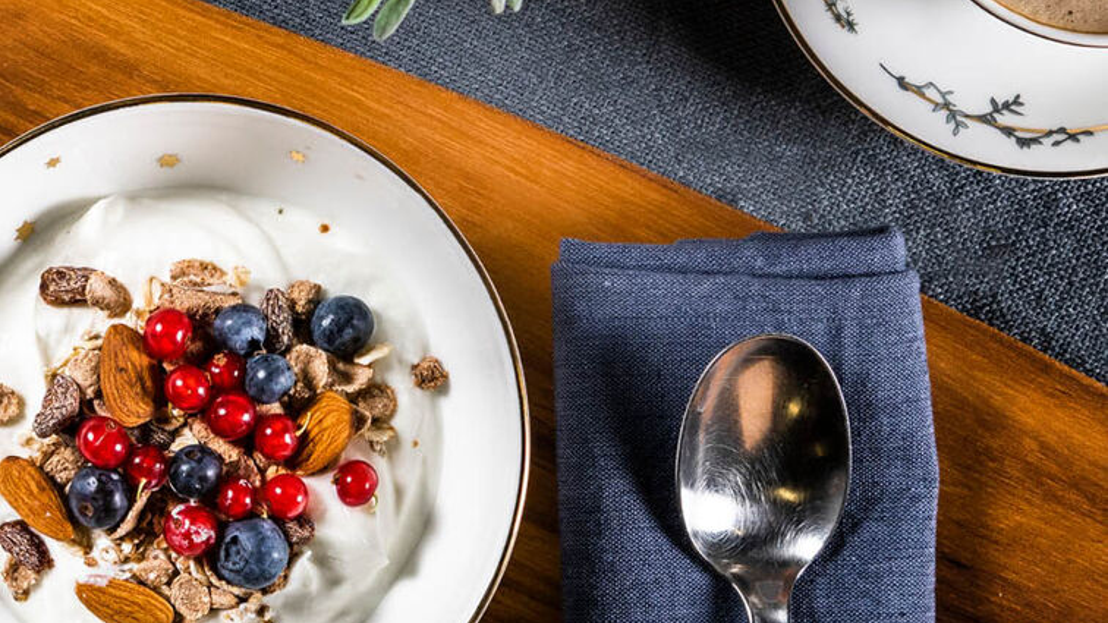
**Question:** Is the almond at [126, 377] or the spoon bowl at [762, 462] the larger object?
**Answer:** the spoon bowl

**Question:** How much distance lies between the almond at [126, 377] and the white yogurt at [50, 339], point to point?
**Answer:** 2.0 centimetres

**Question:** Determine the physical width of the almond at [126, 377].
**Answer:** 1.3 centimetres

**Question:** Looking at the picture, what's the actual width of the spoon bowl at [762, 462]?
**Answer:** 3.9 centimetres

